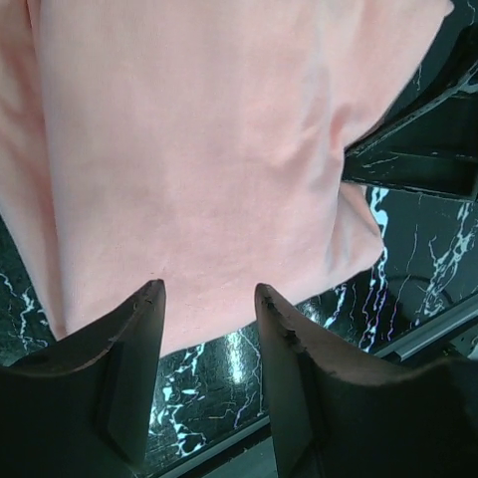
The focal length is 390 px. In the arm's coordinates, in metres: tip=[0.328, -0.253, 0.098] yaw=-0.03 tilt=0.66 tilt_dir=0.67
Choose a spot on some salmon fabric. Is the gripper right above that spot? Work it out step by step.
Salmon fabric: pixel (149, 138)
Going straight down, the gripper lands at: (156, 241)
Gap right in the image ≈ 0.001 m
Gap up in the image ≈ 0.049 m
Image right, in the arm's axes = (cos(yaw), sin(yaw)) = (cos(-0.03), sin(-0.03)) = (1.000, -0.030)
Image up, in the arm's axes = (-sin(yaw), cos(yaw)) = (0.030, 1.000)
Move = gap right × image right + gap up × image up = 0.001 × (1.000, -0.030) + 0.049 × (0.030, 1.000) = (0.002, 0.049) m
Goal = tip + move = (0.328, -0.253) + (0.002, 0.049) = (0.330, -0.204) m
Distance to move = √(0.002² + 0.049²) = 0.049 m
Lined up (within 0.02 m)? 0.049 ≥ 0.02, so no
